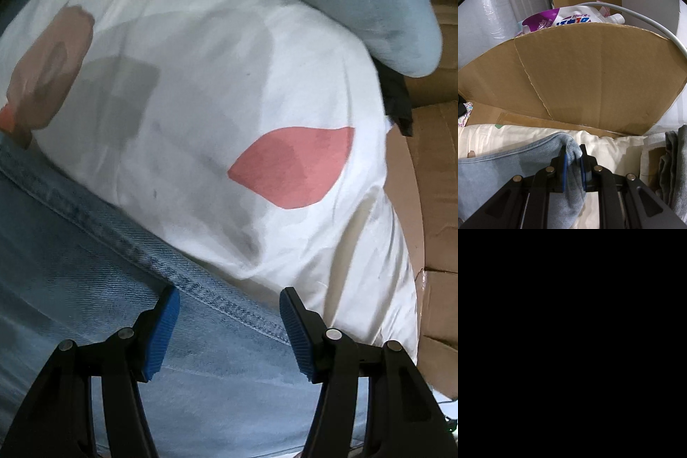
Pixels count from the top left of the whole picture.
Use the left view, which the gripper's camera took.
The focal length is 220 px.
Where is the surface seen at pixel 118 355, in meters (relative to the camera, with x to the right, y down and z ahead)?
(-0.039, 0.044, 0.058)

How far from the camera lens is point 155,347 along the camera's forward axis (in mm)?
72

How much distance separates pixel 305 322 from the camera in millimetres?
82

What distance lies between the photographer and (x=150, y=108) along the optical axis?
92 mm

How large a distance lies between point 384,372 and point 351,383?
0.058 feet

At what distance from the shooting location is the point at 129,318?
10.8 cm

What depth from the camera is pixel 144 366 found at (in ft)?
0.194

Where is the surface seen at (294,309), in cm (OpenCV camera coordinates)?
(3.1, 3.7, 9.2)

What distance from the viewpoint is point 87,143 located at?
0.302ft

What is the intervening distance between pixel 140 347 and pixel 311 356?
0.063 metres

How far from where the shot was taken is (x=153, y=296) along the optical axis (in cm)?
11.2

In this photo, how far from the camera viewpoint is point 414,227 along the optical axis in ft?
0.814
